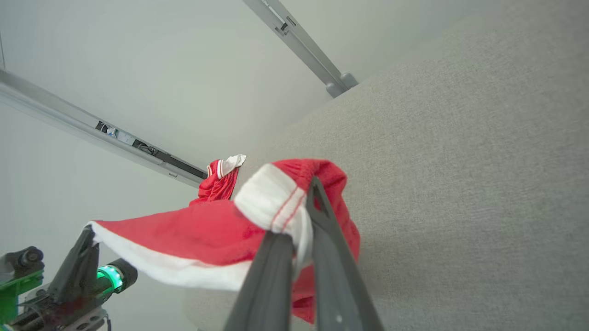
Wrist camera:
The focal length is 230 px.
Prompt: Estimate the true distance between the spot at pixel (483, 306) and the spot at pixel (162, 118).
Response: 123.2 centimeters.

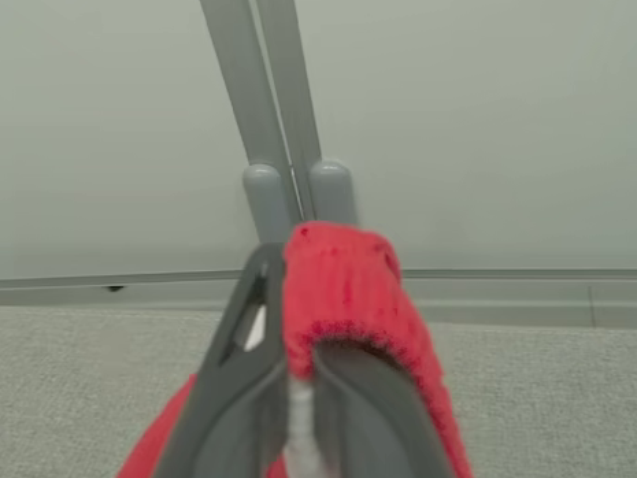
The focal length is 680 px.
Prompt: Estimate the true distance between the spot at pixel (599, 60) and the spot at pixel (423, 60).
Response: 13.6 centimeters.

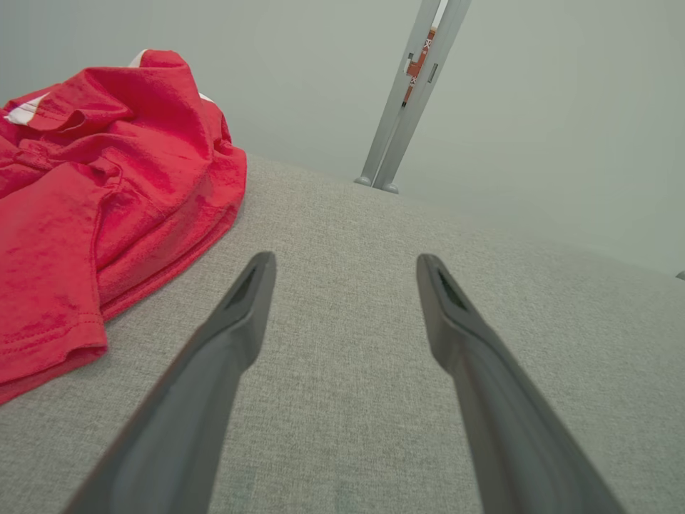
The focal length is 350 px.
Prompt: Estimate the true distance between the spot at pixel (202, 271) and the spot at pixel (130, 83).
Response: 14.7 centimeters.

